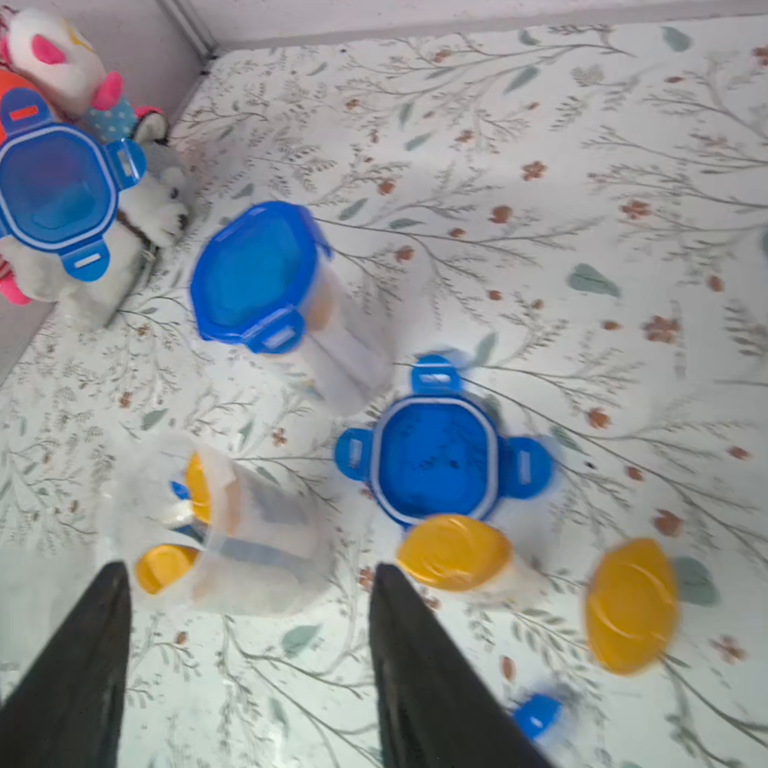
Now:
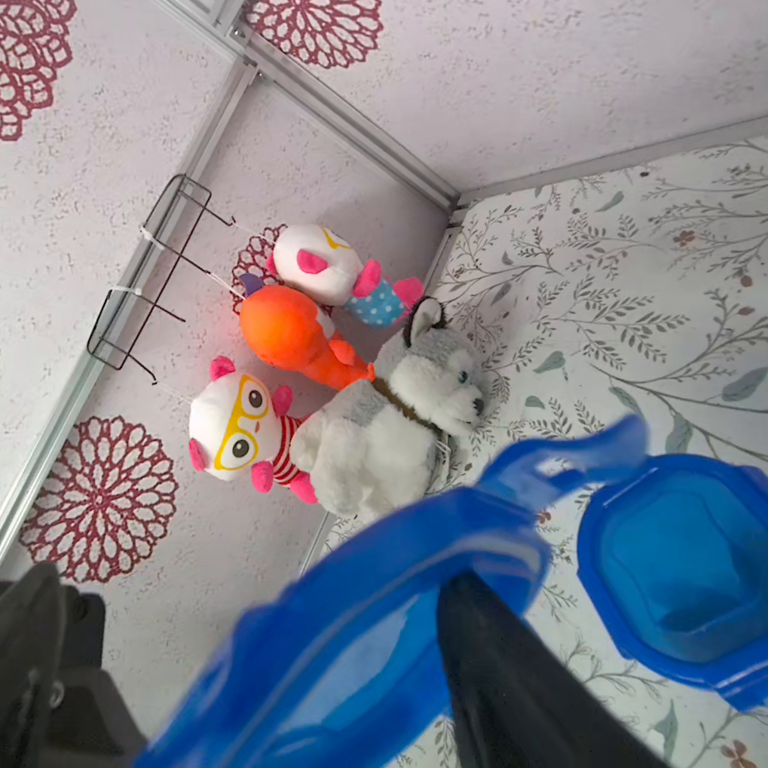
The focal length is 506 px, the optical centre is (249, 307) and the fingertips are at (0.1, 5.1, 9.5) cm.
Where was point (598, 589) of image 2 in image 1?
[199, 301]
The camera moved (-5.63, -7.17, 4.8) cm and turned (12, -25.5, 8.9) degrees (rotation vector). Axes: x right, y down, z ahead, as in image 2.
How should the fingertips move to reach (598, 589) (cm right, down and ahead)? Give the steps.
In image 1: (199, 301)
Lens distortion: small, but non-square pixels can throw off triangulation
Estimated depth ≈ 23.3 cm
Right of the camera ≈ 16.1 cm
Down from the camera ≈ 12.2 cm
From the fingertips = (right, down, depth) − fingertips = (16.1, 12.2, 23.3) − (0.1, 5.1, 9.5) = (16.0, 7.1, 13.8) cm
Between the fingers? no
